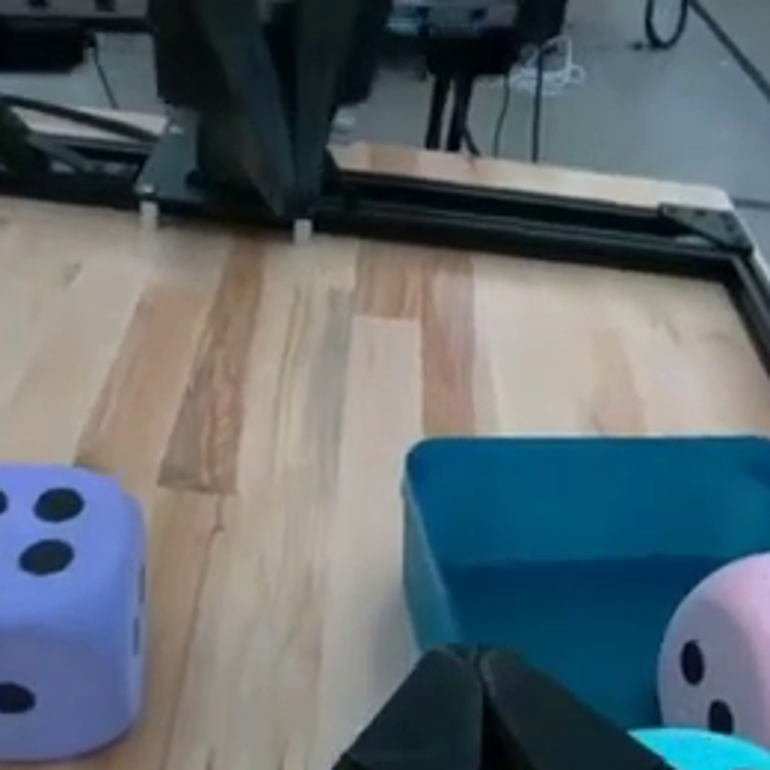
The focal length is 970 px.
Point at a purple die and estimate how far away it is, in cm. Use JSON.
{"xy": [10, 608], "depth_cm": 30.1}
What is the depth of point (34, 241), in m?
0.629
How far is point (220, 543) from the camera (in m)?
0.445
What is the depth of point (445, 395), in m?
0.555
